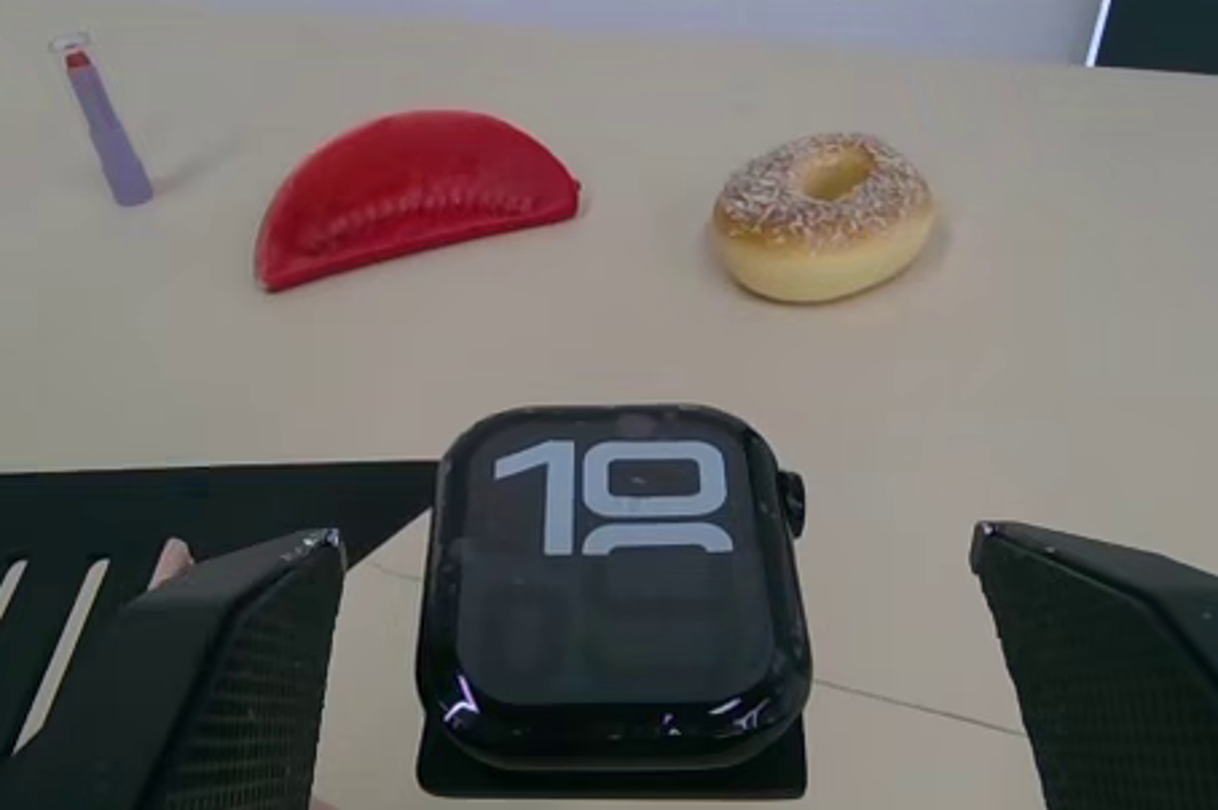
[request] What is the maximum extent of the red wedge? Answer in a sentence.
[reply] In real life, the red wedge is about 12.9 centimeters long.
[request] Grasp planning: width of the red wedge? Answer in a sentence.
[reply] To grasp the red wedge, the gripper must open about 6.4 centimeters.
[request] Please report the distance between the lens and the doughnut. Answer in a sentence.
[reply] The photo places the doughnut at a depth of 40.1 centimeters.
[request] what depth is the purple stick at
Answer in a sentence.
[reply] By my estimate, the purple stick is 49.9 centimeters from the camera.
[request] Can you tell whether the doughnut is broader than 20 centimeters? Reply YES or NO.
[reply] NO
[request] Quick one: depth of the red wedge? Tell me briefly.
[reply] The red wedge sits 46.0 centimeters from the camera.
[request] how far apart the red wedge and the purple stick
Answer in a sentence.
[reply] The straight-line distance between the red wedge and the purple stick is 15.9 centimeters.
